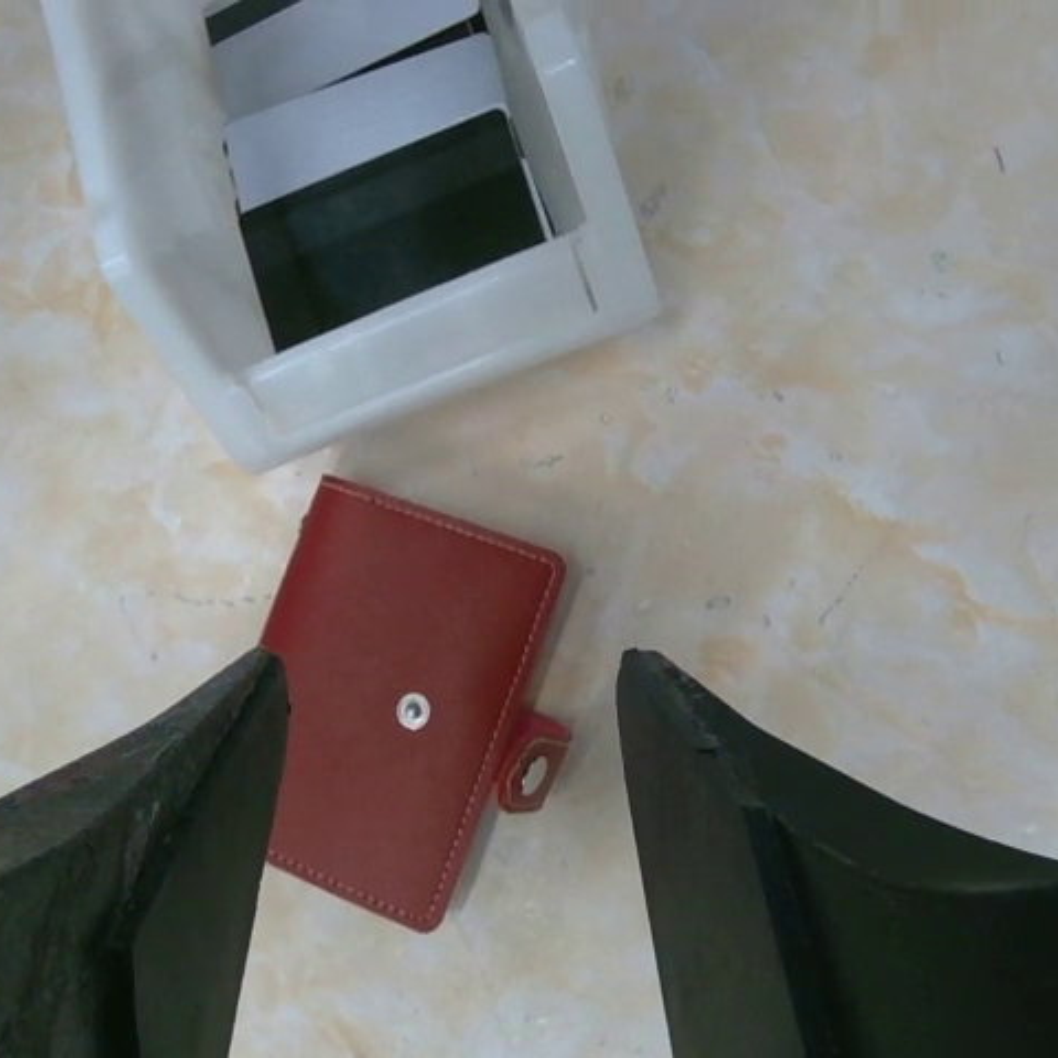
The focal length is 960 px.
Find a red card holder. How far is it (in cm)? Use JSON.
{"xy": [419, 596], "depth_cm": 25.4}
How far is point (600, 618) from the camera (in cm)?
26.0
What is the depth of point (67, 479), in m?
0.311
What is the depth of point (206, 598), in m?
0.291
